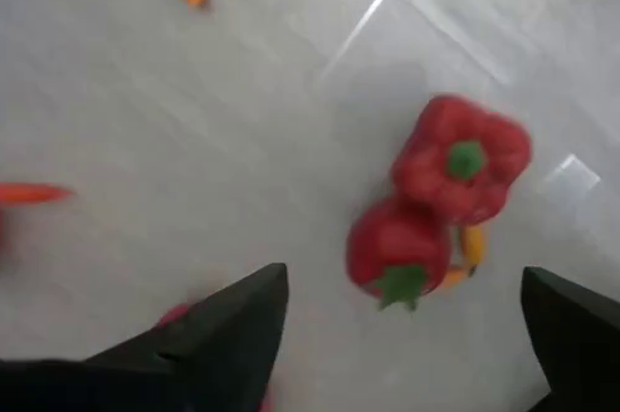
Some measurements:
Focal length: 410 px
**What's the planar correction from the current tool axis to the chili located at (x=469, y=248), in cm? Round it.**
right 6 centimetres, down 7 centimetres

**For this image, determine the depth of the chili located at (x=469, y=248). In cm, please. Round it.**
28 centimetres

